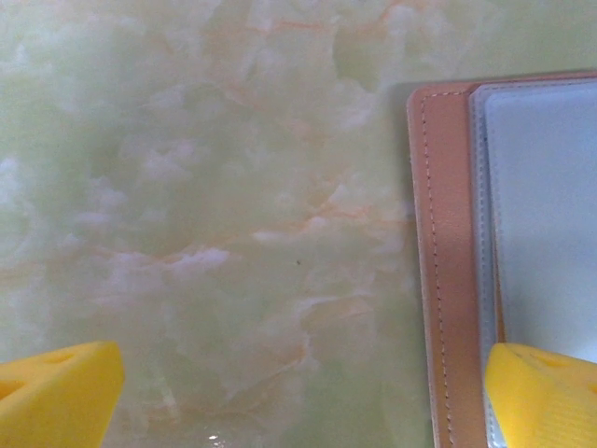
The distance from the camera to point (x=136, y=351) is 10.6 cm.
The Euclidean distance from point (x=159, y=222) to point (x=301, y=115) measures 5.2 cm.
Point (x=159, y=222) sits 10.7 cm from the camera.
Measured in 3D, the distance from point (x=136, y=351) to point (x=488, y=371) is 9.5 cm.
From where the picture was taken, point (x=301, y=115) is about 10.7 cm away.
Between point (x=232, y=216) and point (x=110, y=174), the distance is 3.9 cm.
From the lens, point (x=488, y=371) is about 8.9 cm away.
